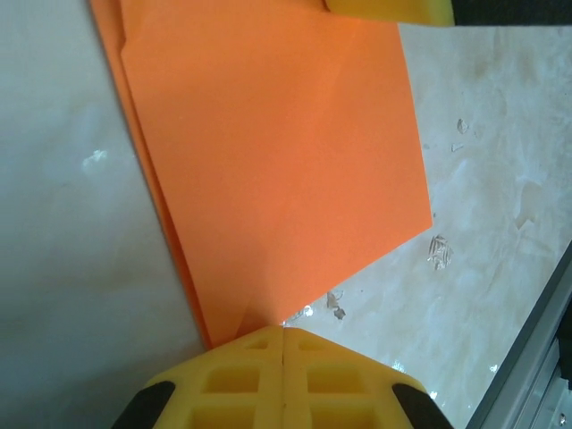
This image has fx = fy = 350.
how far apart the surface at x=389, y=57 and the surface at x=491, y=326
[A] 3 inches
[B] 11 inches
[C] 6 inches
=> C
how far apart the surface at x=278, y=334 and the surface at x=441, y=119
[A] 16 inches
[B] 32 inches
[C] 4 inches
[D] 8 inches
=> C
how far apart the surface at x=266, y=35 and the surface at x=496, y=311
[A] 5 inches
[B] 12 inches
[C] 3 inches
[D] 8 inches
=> D
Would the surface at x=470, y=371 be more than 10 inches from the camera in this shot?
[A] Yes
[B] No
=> B
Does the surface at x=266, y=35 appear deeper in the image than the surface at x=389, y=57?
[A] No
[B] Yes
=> A
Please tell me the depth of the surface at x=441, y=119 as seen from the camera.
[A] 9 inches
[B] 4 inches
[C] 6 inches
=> C
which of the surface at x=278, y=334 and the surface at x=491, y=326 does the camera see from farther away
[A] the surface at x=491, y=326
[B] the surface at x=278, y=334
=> A
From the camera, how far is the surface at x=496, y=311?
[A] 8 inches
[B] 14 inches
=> A
